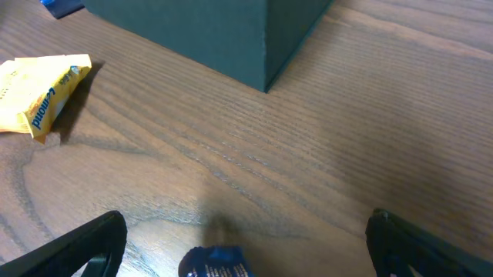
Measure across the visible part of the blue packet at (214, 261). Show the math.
Physical span ≈ 3.1 cm
Edges: (182, 261), (245, 261)
Apparent span = 245 - 182 = 63 px
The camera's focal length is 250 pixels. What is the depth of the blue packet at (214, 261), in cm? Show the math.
Distance = focal length × physical span / apparent span = 250 × 3.1 / 63 = 12.3 cm
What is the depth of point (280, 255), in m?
0.136
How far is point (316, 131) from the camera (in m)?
0.170
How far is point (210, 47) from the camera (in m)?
0.182
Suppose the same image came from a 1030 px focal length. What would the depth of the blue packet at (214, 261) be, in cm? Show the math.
Distance = focal length × physical span / apparent span = 1030 × 3.1 / 63 = 50.7 cm
